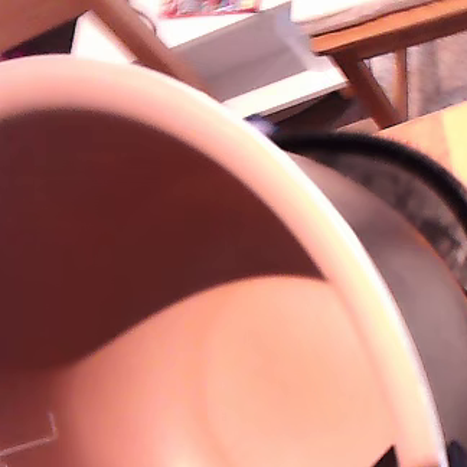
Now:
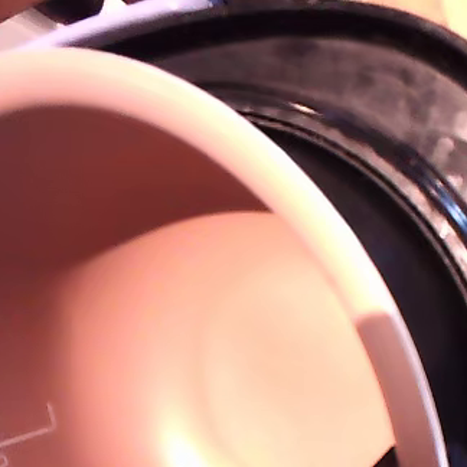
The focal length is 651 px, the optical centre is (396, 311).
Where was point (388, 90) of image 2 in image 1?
[382, 188]
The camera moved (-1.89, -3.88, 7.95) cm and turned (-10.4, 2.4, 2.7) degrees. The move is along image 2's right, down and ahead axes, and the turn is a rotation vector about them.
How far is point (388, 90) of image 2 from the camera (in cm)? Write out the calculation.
In image 1: (382, 188)
Lens distortion: small
Corrected for the turn = (382, 188) rotated by (10.4, -2.4, -2.7) degrees = (344, 61)
Disparity in x = 344 - 388 = -44 px
Pixels from centre = 344 - 396 = -52 px
Depth = (focal length · move right - pixels from centre · move ahead) / disparity = (651 · (-1.89) - (-52) · 7.95) / (-44) = (-1230.39 - (-413.4)) / (-44) = -816.99 / (-44) = 18.6 cm
